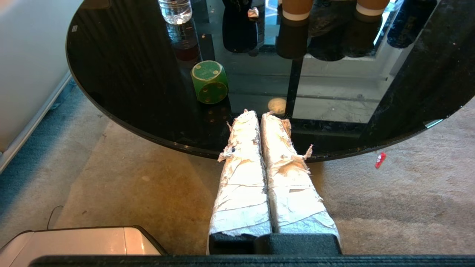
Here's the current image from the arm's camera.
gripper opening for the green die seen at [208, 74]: 5 centimetres.
